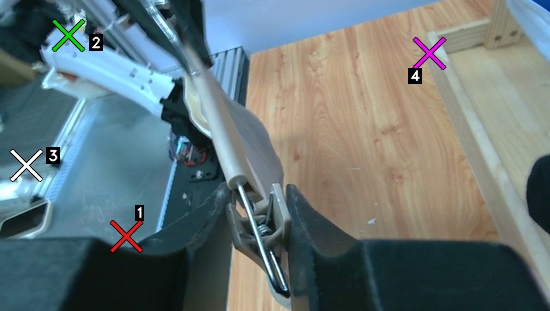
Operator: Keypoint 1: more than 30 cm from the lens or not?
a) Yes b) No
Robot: a
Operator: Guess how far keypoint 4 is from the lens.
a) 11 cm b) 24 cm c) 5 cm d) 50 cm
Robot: d
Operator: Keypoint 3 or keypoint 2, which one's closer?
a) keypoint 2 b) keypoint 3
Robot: a
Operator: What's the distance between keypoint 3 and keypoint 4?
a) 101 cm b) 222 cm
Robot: a
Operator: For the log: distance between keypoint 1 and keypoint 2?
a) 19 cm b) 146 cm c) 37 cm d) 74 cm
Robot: c
